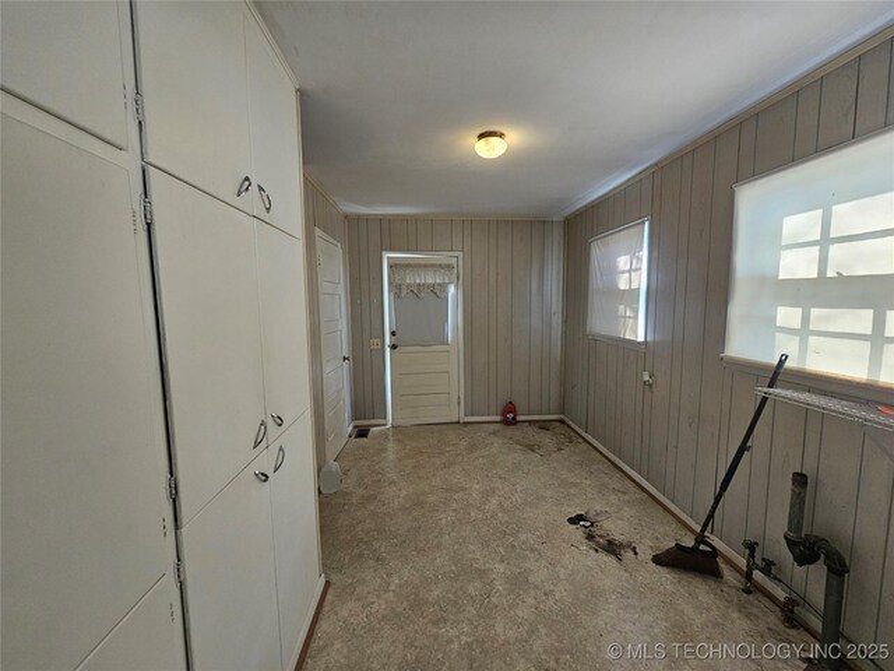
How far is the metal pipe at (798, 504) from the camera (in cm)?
158.3
